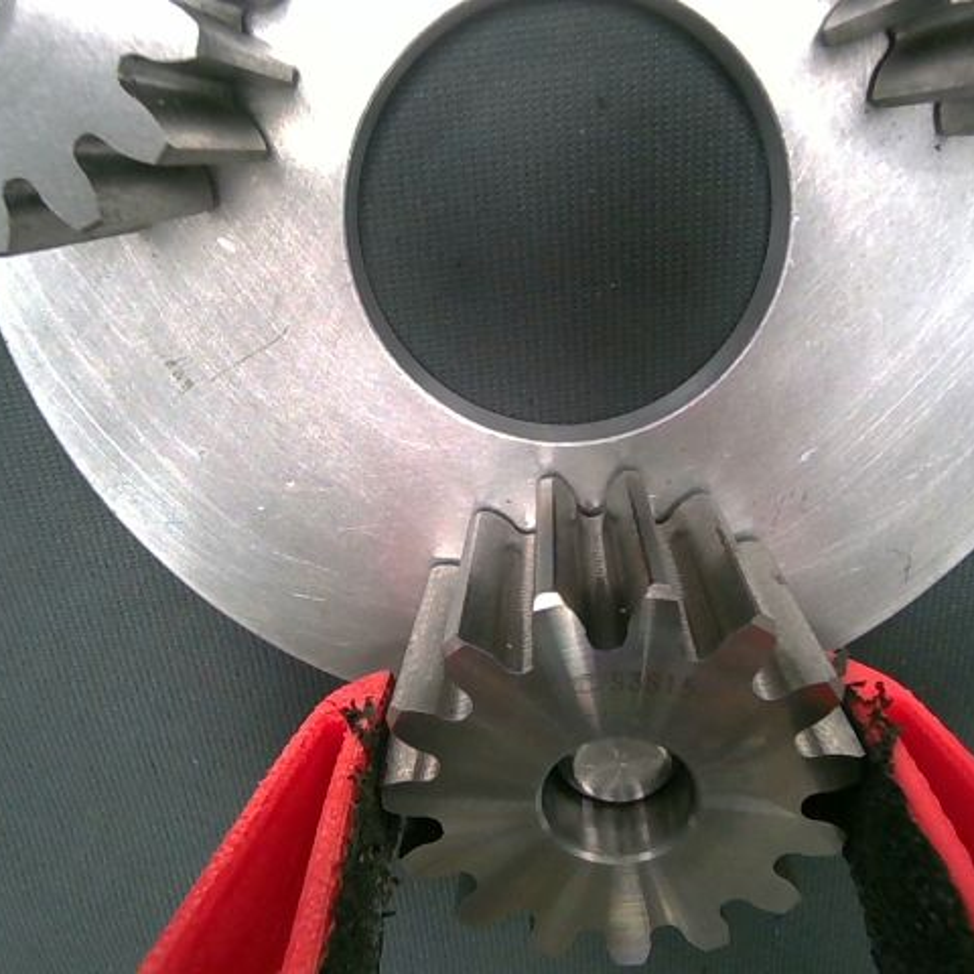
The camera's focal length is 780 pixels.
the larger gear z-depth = 8 cm
